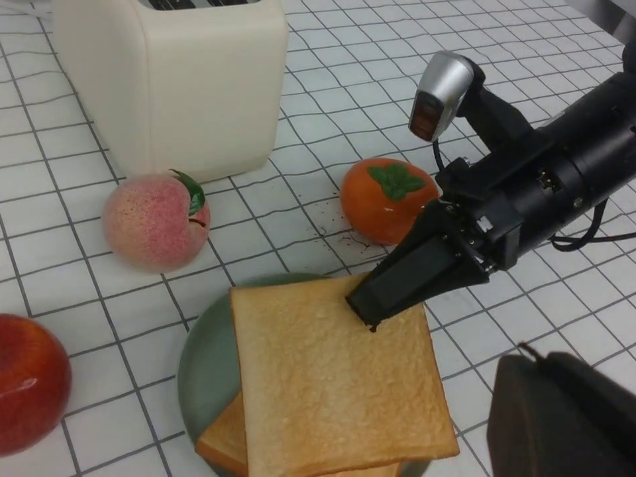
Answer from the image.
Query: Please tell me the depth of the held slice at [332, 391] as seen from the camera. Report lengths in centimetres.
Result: 34.1 centimetres
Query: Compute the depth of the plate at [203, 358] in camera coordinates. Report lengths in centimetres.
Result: 41.6 centimetres
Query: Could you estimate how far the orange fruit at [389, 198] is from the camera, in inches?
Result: 19.4 inches
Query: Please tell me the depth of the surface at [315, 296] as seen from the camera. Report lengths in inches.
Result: 14.3 inches
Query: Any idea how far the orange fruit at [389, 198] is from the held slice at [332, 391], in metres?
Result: 0.200 metres
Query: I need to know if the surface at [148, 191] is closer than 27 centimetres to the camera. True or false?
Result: false
